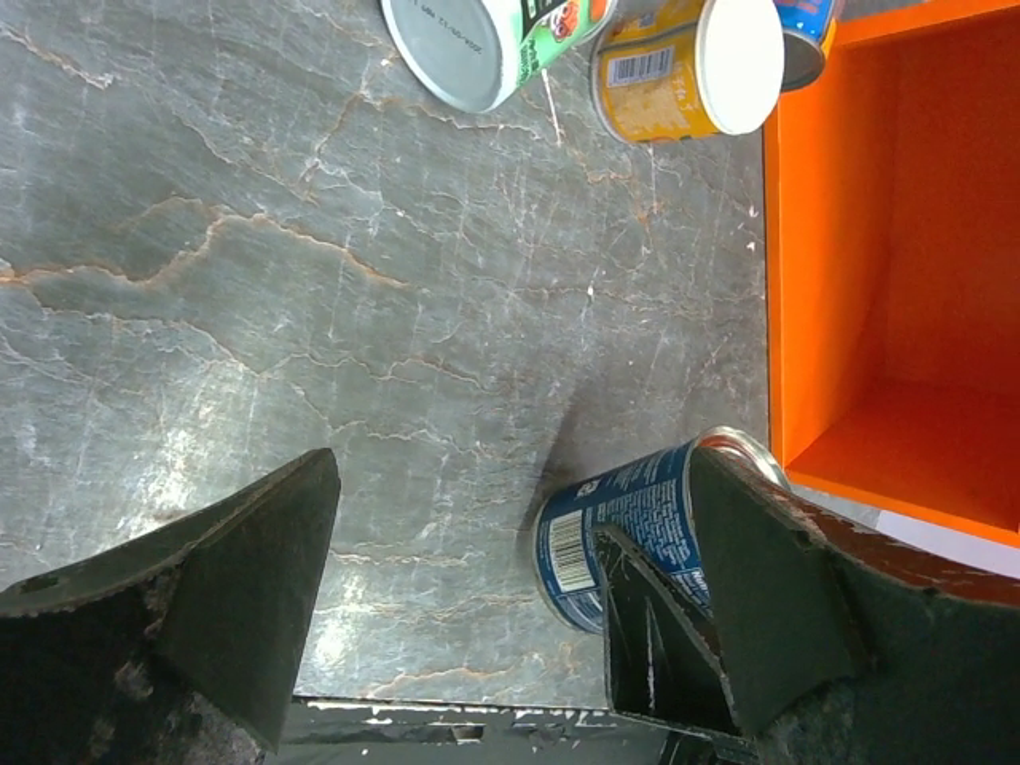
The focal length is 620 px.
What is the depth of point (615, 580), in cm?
27.5
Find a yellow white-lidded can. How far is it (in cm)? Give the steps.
Pixel: (692, 70)
Opposite edges: (593, 70), (783, 70)
Apparent size = 783 - 593 = 190 px
Real size ≈ 9.4 cm
Depth = focal length · real size / apparent size = 620 · 9.4 / 190 = 30.7 cm
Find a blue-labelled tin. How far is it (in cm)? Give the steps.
Pixel: (643, 494)
Opposite edges: (634, 461), (688, 598)
Apparent size = √((688 - 634)² + (598 - 461)²) = 147 px
Real size ≈ 6.9 cm
Depth = focal length · real size / apparent size = 620 · 6.9 / 147 = 29.1 cm
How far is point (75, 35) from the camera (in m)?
0.184
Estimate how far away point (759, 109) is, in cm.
30.4
